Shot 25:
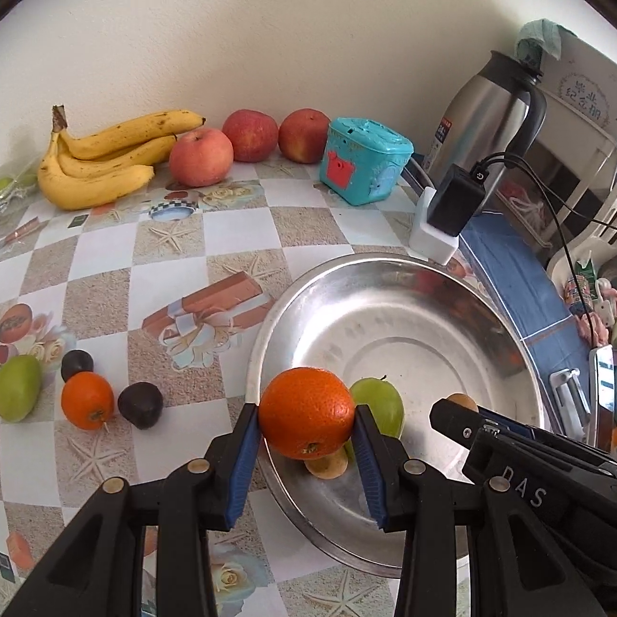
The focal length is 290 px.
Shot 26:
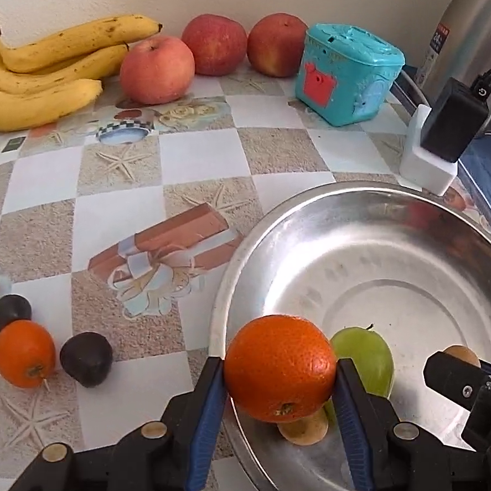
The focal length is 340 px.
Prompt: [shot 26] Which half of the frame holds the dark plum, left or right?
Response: left

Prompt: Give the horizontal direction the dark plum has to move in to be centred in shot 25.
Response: right

